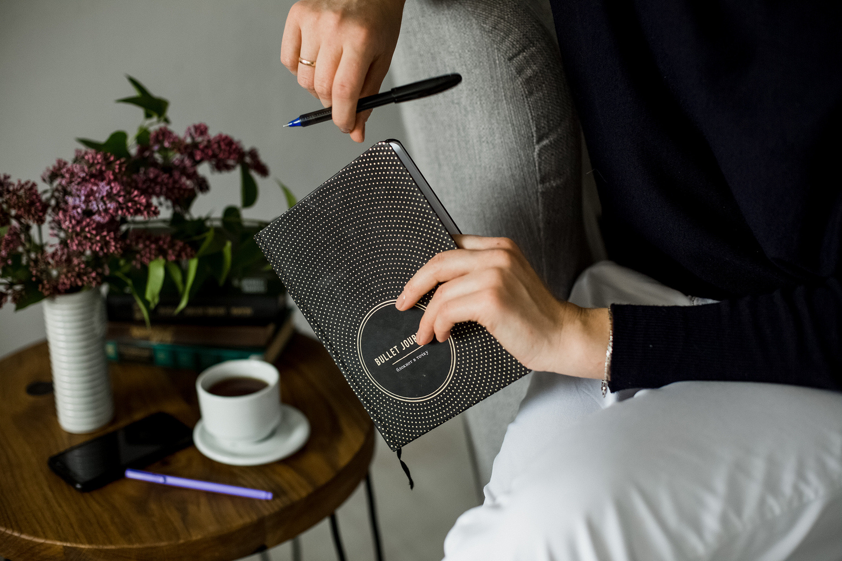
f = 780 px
Seen from the camera, the black pen at [385, 97] lies at a depth of 0.62 meters.
Relative to the camera, the purple pen at [196, 484] sits at a depth of 0.70 meters.
Of the white ceramic vase and the black polka dot notebook, the lower depth value goes to the black polka dot notebook.
